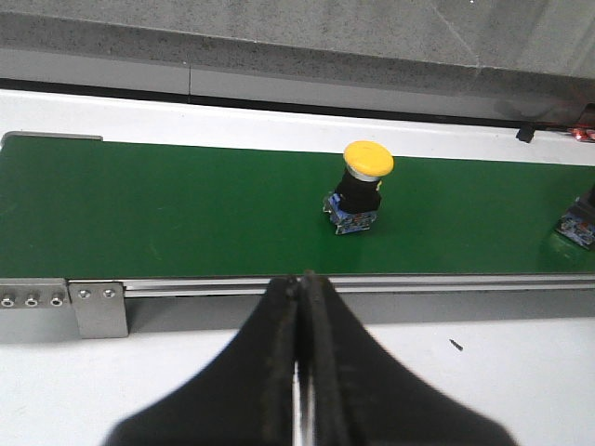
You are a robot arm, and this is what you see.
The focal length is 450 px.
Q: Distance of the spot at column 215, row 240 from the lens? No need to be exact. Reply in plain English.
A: The z-distance from the camera to the spot at column 215, row 240 is 34 centimeters.
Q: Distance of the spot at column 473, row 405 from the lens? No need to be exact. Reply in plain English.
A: The z-distance from the camera to the spot at column 473, row 405 is 36 centimeters.
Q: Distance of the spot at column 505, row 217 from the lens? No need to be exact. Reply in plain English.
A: The z-distance from the camera to the spot at column 505, row 217 is 43 centimeters.
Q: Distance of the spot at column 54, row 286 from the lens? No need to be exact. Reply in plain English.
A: The z-distance from the camera to the spot at column 54, row 286 is 29 centimeters.
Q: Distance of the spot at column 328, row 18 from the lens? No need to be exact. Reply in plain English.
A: The z-distance from the camera to the spot at column 328, row 18 is 62 centimeters.
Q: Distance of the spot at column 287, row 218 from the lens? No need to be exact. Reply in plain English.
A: The z-distance from the camera to the spot at column 287, row 218 is 37 centimeters.
